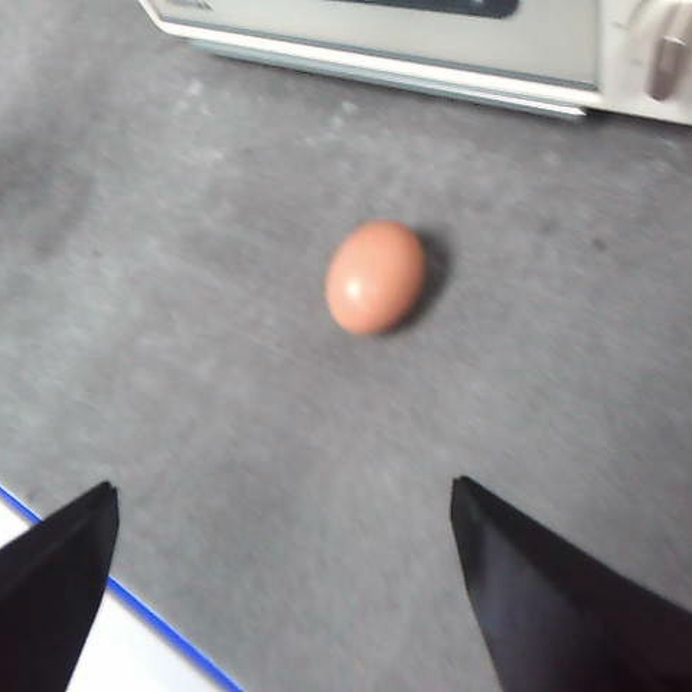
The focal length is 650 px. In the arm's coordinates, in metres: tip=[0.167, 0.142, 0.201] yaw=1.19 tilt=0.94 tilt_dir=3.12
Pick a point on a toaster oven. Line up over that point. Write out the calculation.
Toaster oven: pixel (417, 35)
Going straight down, the gripper lands at: (473, 603)
Gap right in the image ≈ 0.018 m, ignoring height (the point only appears left of the landing spot because of the viewpoint)
Gap up in the image ≈ 0.262 m
Image right, in the arm's axes = (cos(yaw), sin(yaw)) = (cos(1.19), sin(1.19)) = (0.372, 0.928)
Image up, in the arm's axes = (-sin(yaw), cos(yaw)) = (-0.928, 0.372)
Move = gap right × image right + gap up × image up = 0.018 × (0.372, 0.928) + 0.262 × (-0.928, 0.372) = (-0.236, 0.114) m
Target = tip + move = (0.167, 0.142) + (-0.236, 0.114) = (-0.069, 0.256) m
Length of the move = √((-0.236)² + 0.114²) = 0.262 m
Lined up before moving (within 0.02 m)? 0.262 ≥ 0.02, so no
